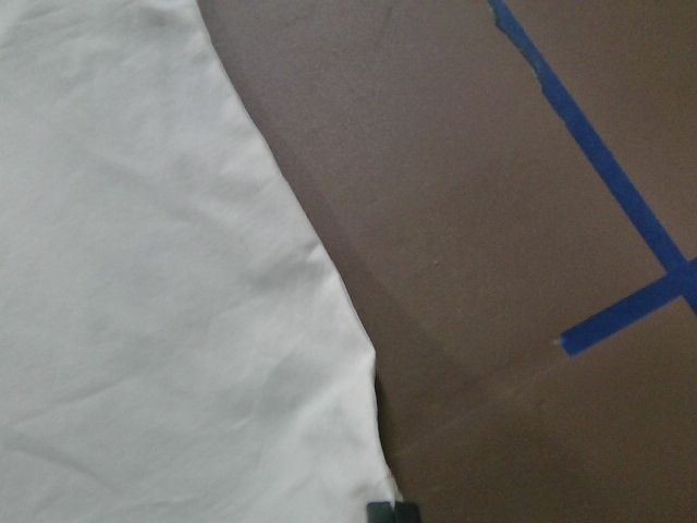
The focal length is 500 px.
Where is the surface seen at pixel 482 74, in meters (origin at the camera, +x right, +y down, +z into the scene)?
(0.061, -0.085, 0.231)

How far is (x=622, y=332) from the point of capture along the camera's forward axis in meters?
0.203

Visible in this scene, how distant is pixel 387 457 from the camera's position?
0.199 m

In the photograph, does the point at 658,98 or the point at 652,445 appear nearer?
the point at 652,445

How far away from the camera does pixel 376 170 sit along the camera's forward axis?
0.225m

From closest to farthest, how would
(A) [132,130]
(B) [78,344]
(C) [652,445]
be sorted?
(C) [652,445] < (B) [78,344] < (A) [132,130]

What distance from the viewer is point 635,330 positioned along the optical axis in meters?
0.203

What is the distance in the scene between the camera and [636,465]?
19.2 centimetres

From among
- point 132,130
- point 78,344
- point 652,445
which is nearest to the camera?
point 652,445

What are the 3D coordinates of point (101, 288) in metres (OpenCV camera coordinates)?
(-0.108, 0.012, 0.220)

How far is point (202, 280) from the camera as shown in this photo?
21.7 centimetres

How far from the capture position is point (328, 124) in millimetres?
231

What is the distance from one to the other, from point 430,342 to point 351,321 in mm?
34

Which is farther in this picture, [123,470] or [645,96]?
[645,96]

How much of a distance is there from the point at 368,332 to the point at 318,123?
0.098 meters

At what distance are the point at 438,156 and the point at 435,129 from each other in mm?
13

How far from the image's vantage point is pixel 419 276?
213 mm

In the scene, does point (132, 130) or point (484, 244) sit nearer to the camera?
point (484, 244)

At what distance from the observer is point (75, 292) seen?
22.0 cm

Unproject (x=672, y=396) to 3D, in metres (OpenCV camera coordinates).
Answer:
(0.127, 0.053, 0.197)

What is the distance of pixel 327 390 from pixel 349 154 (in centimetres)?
10.4

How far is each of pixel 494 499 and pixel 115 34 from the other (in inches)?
10.68

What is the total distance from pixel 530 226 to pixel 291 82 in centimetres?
12.7
